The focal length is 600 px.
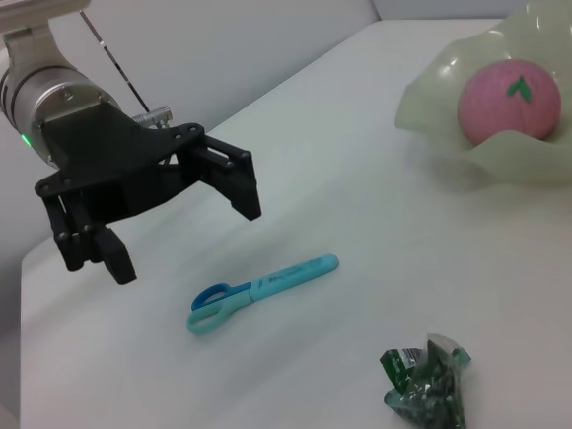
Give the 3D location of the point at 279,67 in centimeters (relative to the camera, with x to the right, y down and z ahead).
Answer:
(-0.9, -21.4, 86.9)

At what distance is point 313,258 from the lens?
17.75 inches

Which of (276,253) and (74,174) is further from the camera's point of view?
(276,253)

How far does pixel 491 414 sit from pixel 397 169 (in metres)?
0.257

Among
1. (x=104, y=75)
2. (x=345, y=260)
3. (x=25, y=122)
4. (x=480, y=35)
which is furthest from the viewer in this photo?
(x=104, y=75)

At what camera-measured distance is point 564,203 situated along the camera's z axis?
0.369 metres

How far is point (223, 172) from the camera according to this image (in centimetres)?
31.6

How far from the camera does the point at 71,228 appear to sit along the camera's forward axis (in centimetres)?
29.0

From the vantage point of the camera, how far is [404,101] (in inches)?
18.16

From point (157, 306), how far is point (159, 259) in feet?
0.266

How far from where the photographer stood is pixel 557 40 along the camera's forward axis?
0.477m

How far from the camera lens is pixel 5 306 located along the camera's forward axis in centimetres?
81.0

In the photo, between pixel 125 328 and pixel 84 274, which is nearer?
pixel 125 328

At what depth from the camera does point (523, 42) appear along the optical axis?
19.17 inches

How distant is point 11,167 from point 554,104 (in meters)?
0.644

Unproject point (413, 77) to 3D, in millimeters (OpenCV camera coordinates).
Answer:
(137, -147, 643)

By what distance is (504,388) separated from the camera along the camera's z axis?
0.938 feet

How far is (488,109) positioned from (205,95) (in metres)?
0.518

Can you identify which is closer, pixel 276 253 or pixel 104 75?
pixel 276 253

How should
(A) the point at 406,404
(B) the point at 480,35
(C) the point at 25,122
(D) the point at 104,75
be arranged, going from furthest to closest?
(D) the point at 104,75 → (B) the point at 480,35 → (C) the point at 25,122 → (A) the point at 406,404

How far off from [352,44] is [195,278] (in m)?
0.470

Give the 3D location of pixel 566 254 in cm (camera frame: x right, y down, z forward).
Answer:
(15.5, 2.2, 33.5)

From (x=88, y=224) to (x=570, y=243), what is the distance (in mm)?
261
